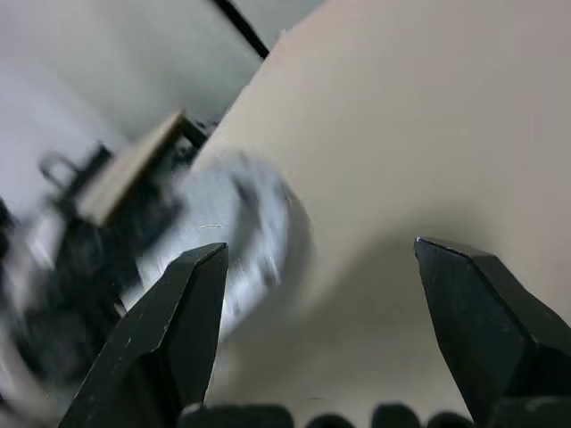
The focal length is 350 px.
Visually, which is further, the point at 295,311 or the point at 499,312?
the point at 295,311

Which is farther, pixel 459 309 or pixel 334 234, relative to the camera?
pixel 334 234

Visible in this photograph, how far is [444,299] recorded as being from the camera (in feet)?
0.280

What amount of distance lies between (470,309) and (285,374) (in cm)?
15.8

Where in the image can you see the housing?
(254,222)

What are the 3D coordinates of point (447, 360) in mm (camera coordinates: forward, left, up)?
(83, -39, -35)

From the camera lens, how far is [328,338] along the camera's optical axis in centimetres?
20.1

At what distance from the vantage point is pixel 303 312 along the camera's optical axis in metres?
0.227

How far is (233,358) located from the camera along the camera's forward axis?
0.822 feet

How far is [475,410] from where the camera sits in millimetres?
72

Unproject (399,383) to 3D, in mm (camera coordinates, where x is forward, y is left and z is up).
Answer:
(155, -52, -75)

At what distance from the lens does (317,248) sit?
252mm

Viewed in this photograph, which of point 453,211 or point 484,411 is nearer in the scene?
point 484,411

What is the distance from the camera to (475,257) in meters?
0.077

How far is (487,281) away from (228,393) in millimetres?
210

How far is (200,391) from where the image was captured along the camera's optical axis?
75mm

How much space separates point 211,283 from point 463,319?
5.8cm
